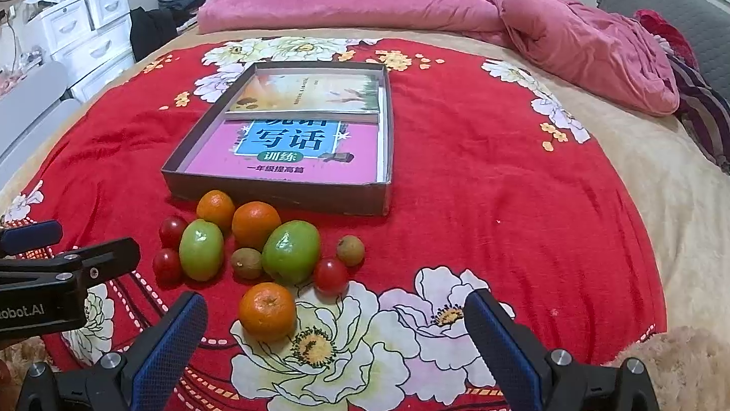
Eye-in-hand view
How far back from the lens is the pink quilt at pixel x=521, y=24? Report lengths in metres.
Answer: I'd estimate 0.538 m.
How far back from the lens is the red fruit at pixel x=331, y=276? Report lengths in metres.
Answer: I'd estimate 0.219 m.
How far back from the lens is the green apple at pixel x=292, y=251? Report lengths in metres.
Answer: I'd estimate 0.222 m.
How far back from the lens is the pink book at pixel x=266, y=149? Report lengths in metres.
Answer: I'd estimate 0.342 m.
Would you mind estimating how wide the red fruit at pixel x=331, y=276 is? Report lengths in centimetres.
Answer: Best guess: 2.6 cm.
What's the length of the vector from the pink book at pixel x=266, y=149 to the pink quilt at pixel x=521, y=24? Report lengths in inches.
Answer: Around 25.7 in, point to point.
